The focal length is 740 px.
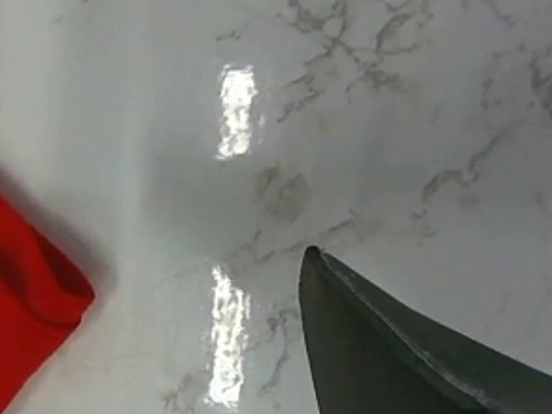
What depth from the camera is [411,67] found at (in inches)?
6.24

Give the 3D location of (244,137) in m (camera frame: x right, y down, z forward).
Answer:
(-0.007, -0.016, 0.172)

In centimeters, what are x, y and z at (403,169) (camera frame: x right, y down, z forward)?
(2.6, -0.8, 16.3)

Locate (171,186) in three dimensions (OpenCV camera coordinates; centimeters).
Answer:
(-2.6, -0.5, 18.0)

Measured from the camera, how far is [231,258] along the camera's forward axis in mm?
179

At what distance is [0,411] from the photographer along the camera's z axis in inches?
7.72

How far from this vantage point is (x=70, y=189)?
18.8cm

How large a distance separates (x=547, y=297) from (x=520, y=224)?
0.052ft

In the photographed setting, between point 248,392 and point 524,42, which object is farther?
point 248,392

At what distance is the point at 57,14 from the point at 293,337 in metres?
0.098

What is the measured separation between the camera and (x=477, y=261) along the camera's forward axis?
0.163 meters

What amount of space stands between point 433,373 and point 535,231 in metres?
0.076

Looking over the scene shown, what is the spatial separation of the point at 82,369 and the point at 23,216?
0.147 ft

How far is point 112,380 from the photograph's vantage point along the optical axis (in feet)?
0.642

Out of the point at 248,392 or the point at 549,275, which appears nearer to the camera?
the point at 549,275

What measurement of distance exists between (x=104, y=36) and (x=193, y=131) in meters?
0.033

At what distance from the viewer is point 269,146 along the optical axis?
17.1cm

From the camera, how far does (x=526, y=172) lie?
15.7cm

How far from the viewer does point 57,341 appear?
18.9 centimetres

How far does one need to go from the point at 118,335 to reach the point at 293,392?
1.88 inches

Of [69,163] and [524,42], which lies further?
[69,163]
